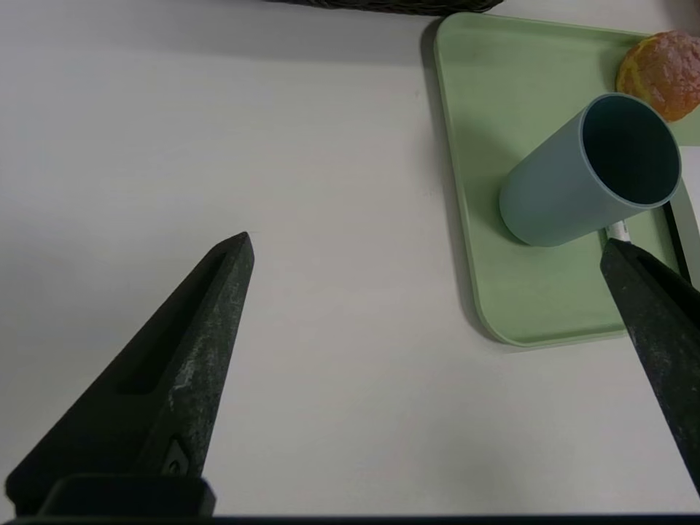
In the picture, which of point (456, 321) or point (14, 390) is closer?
point (14, 390)

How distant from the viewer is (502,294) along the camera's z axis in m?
0.330

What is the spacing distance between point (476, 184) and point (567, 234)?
78 millimetres

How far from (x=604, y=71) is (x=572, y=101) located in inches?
2.15

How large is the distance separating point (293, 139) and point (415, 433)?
0.212 m

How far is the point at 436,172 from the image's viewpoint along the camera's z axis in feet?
1.133

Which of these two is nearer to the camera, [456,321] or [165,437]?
[165,437]

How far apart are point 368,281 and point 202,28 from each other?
21.1cm

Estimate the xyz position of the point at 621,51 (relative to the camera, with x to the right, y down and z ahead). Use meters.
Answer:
(0.254, -0.197, 0.416)

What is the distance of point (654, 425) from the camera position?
33.0cm

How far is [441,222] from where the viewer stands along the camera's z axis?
1.102 ft

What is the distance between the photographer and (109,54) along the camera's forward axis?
317 mm

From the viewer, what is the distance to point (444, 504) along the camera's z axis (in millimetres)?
288

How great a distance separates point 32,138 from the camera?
0.294 m

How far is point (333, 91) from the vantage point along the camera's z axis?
1.129 feet

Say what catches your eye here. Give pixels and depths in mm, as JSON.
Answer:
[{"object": "cup", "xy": [580, 182], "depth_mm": 255}]

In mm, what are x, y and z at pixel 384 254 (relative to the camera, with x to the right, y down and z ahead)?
(25, -5, 321)

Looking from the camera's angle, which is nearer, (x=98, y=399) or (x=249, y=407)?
(x=98, y=399)
